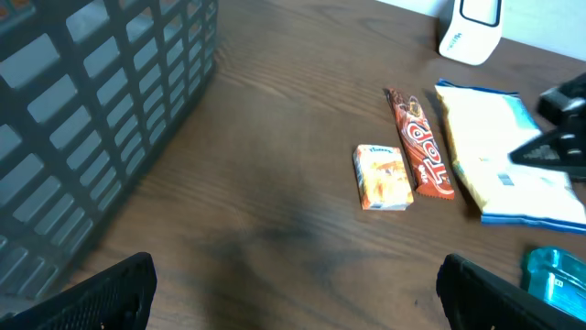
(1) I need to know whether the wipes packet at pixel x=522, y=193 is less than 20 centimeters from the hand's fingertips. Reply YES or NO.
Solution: NO
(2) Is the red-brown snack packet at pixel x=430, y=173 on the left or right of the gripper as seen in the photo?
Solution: right
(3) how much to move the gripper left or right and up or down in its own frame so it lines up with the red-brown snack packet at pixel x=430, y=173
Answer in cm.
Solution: 16.3 centimeters right; 9.3 centimeters down
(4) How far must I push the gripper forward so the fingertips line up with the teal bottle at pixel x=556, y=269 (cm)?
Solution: approx. 15.7 centimeters
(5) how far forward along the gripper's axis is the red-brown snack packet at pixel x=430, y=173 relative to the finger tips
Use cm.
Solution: approx. 24.5 centimeters
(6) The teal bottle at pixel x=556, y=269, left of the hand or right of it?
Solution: right
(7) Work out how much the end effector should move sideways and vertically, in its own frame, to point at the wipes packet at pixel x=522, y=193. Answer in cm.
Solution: 26.9 centimeters right; 11.0 centimeters down
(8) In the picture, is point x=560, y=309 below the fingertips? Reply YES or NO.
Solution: YES
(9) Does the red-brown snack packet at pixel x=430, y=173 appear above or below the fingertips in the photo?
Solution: above
